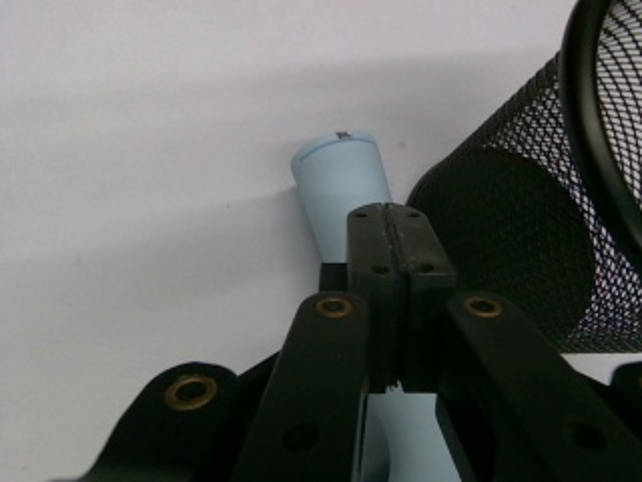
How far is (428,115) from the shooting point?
18.3 centimetres

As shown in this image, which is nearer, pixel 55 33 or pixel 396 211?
pixel 396 211

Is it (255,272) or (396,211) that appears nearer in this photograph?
(396,211)

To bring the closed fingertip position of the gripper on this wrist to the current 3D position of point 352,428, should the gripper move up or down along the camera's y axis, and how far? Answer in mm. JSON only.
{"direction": "down", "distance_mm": 19}

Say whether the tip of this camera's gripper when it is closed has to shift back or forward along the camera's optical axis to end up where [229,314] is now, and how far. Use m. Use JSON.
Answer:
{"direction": "forward", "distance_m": 0.039}

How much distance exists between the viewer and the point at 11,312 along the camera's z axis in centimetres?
13.9

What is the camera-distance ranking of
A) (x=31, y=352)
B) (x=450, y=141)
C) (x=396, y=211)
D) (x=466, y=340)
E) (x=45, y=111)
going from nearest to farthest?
(x=466, y=340)
(x=396, y=211)
(x=31, y=352)
(x=45, y=111)
(x=450, y=141)

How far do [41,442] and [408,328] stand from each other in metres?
0.118

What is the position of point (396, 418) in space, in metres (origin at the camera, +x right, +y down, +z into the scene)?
(0.019, 0.045, 0.108)

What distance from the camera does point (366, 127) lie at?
17.6 cm

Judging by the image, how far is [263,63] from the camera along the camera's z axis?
17.6cm

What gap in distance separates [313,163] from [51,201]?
0.087 metres

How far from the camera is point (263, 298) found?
152 mm

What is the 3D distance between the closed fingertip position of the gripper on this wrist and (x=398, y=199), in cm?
6.4

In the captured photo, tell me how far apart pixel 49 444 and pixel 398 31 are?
0.652ft

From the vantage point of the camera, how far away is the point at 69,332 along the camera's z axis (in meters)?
0.140

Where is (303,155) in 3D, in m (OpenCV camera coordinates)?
(-0.005, -0.028, 0.141)

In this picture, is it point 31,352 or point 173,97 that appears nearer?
point 31,352

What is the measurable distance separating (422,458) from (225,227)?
97 millimetres

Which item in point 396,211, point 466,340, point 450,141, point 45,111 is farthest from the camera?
point 450,141

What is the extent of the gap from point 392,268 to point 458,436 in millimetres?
31

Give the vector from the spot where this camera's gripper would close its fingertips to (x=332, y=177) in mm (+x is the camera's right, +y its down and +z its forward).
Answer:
(-14, -22, 27)

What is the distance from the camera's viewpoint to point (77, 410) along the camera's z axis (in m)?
0.135

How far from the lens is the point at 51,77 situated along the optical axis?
0.161 meters

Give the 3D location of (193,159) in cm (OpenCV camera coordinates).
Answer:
(-4.6, -2.9, 16.1)

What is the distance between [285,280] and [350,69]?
0.093m

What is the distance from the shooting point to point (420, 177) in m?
0.173
